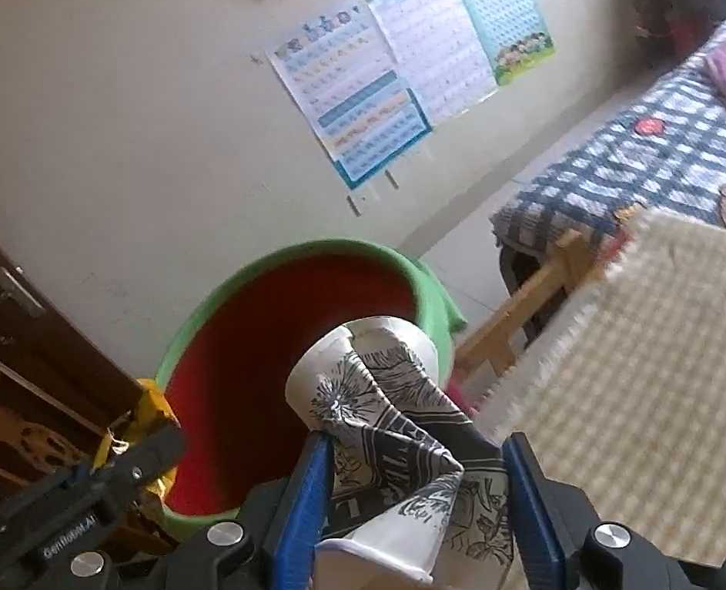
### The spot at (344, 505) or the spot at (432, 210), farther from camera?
The spot at (432, 210)

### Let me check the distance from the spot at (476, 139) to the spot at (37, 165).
5.2 feet

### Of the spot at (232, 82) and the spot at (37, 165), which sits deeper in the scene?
The spot at (232, 82)

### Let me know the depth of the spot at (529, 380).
0.9 feet

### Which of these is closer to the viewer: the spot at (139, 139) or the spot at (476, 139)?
The spot at (139, 139)

